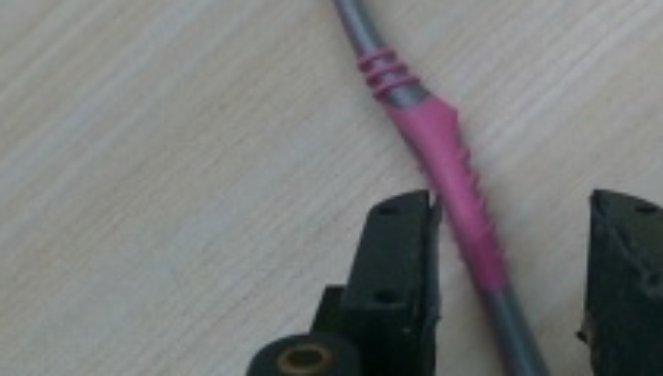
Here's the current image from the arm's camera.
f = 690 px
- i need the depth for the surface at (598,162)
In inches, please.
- 4.9in.
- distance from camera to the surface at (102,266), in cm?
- 15.5cm.
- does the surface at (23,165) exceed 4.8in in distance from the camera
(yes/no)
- Yes.
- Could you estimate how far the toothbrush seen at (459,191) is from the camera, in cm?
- 12.6cm.
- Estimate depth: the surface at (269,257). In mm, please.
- 143mm.
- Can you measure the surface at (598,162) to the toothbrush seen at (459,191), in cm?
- 2.8cm.
